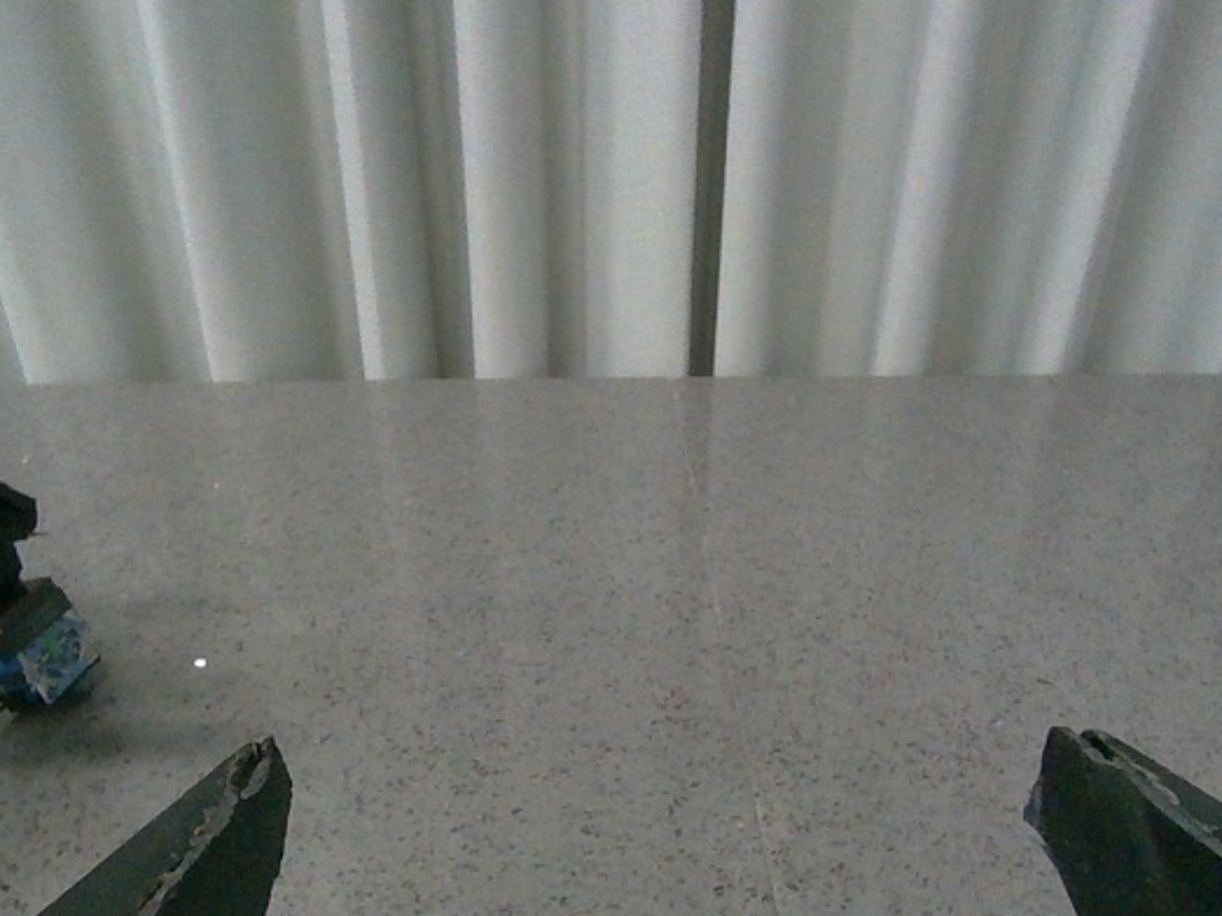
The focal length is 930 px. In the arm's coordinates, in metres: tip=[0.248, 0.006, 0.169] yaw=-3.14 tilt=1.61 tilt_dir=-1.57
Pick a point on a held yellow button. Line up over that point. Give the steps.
Held yellow button: at (19, 650)
Where the gripper would land: below the picture
Gap right in the picture ≈ -0.201 m
Gap up in the picture ≈ 0.192 m
Picture right, in the arm's axes = (cos(yaw), sin(yaw)) = (cos(-3.14), sin(-3.14)) = (-1.000, -0.002)
Picture up, in the arm's axes = (-sin(yaw), cos(yaw)) = (0.002, -1.000)
Move = gap right · picture right + gap up · picture up = -0.201 · (-1.000, -0.002) + 0.192 · (0.002, -1.000) = (0.201, -0.192) m
New position = tip + move = (0.248, 0.006) + (0.201, -0.192) = (0.449, -0.186) m
Distance to move = √(0.201² + (-0.192)²) = 0.278 m
Lined up before the move (within 0.02 m)? 0.278 ≥ 0.02, so no
